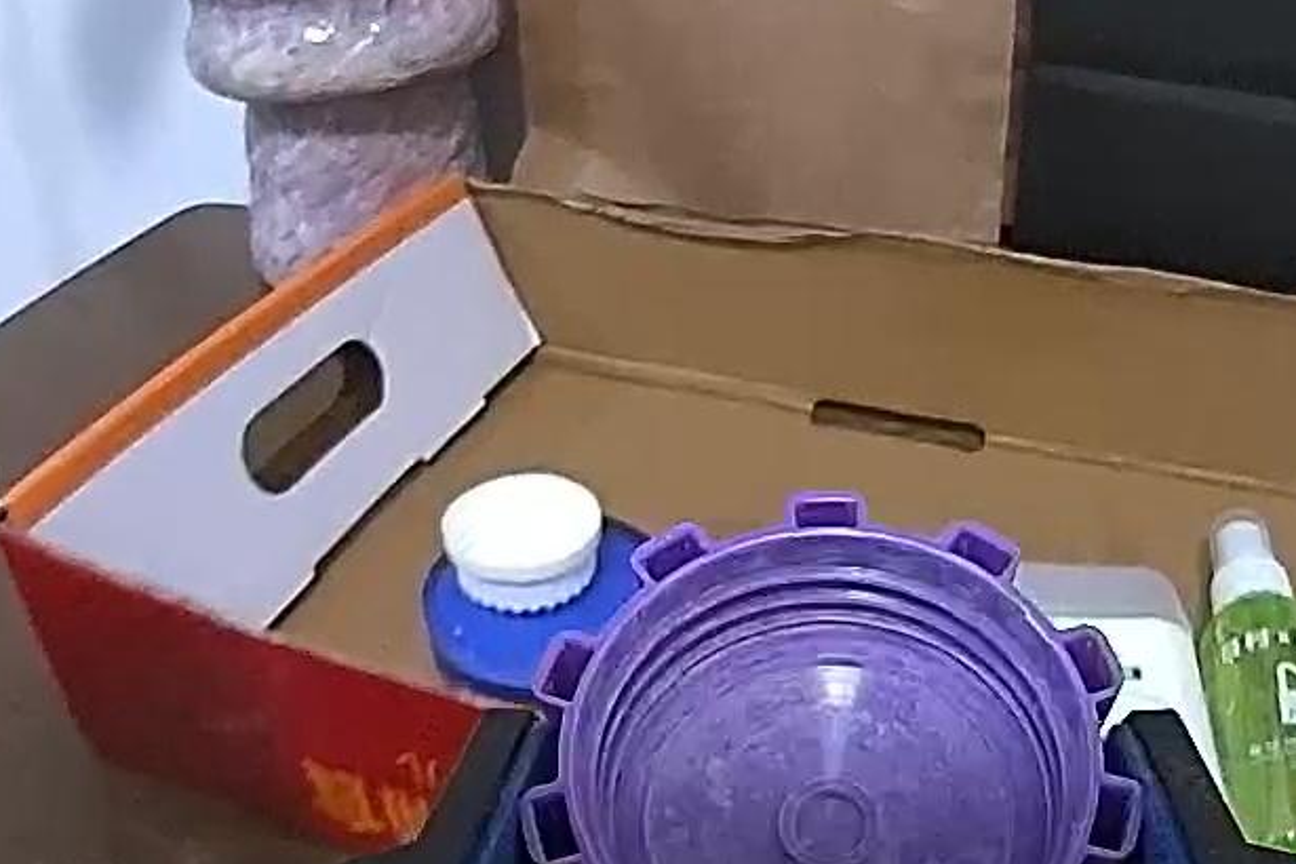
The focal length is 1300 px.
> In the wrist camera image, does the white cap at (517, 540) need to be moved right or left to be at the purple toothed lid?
Right
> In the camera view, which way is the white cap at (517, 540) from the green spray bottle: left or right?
Left
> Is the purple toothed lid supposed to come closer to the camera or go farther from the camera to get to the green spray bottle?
Farther
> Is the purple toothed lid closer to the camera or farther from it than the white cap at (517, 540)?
Closer
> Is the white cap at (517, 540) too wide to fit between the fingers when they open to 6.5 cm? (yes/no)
No
